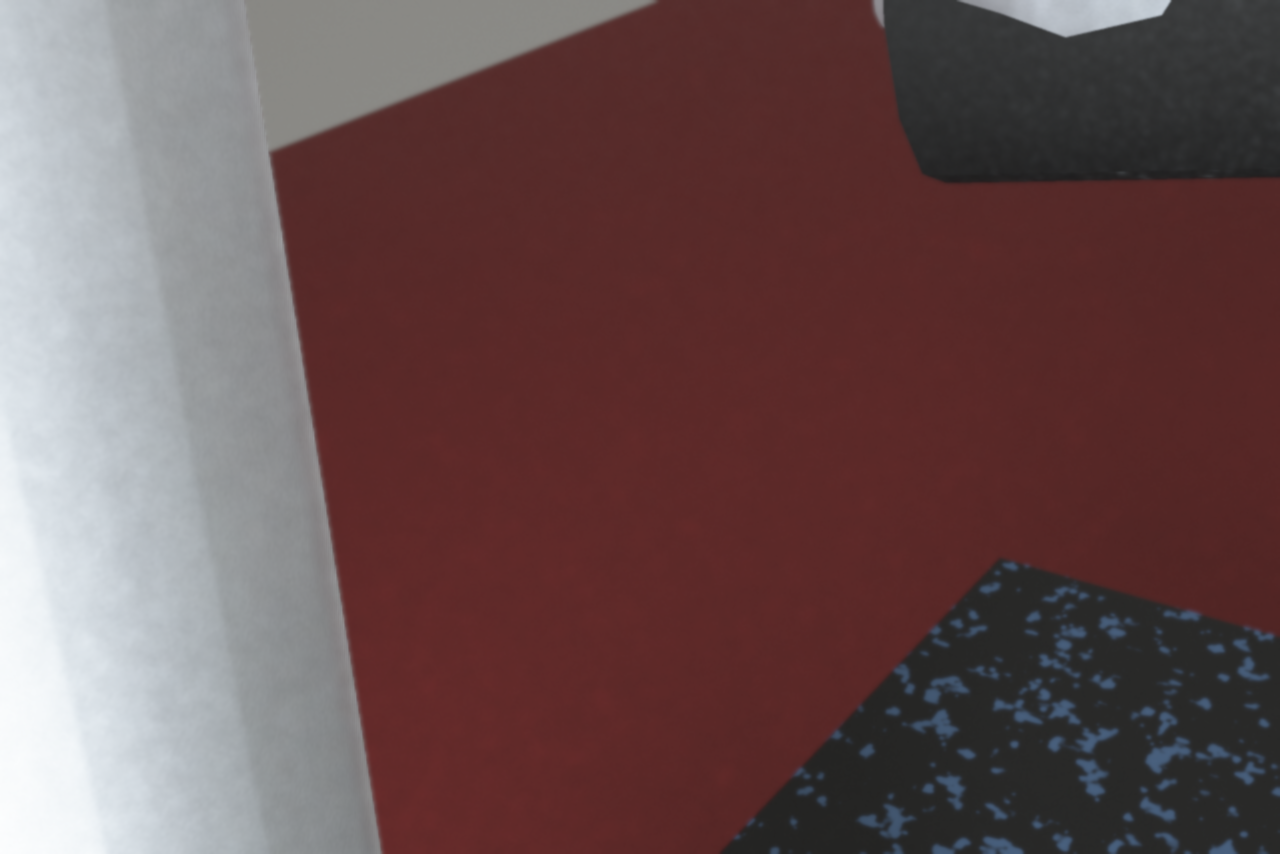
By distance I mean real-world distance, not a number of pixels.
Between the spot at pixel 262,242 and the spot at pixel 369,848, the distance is 0.088 metres.
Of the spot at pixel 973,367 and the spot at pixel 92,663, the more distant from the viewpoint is the spot at pixel 973,367.
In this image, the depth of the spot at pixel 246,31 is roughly 0.161 metres.
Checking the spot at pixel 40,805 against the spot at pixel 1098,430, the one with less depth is the spot at pixel 40,805.
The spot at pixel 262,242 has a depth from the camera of 0.156 metres.
